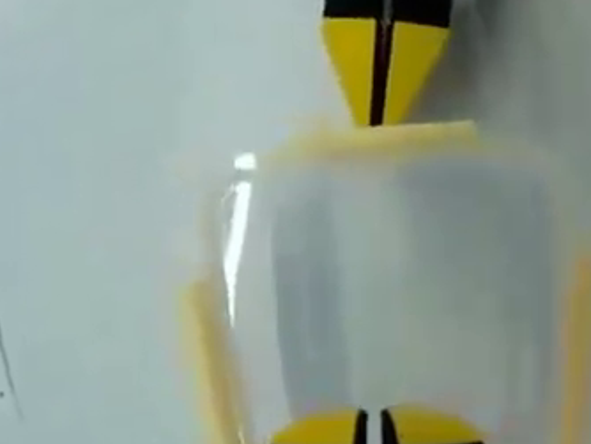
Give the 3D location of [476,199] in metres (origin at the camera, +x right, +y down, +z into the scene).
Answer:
(0.095, -0.013, 0.181)

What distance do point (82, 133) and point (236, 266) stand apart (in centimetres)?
15.6

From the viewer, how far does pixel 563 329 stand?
167mm

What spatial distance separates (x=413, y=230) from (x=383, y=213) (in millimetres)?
18

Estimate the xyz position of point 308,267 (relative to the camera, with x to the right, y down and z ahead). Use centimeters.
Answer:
(0.7, 2.4, 19.9)

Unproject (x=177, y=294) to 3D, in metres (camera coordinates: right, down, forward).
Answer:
(-0.072, 0.042, 0.215)

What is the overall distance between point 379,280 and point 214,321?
9.7 centimetres

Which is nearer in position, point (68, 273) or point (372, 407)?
point (372, 407)

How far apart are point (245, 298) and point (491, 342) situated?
0.14 metres

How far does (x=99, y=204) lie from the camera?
0.754 ft

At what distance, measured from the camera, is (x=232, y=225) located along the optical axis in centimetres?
20.8

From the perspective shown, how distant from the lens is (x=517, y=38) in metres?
0.18

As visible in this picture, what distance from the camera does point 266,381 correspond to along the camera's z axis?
203 millimetres

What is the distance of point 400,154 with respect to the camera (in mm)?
190

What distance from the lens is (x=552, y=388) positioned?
167 mm

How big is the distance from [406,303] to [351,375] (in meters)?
0.05

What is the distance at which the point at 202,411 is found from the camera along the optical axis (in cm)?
21.2

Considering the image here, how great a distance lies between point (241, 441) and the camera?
20.6 centimetres

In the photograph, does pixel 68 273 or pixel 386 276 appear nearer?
pixel 386 276

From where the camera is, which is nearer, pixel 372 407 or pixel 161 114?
pixel 372 407

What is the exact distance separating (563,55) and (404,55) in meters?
0.14
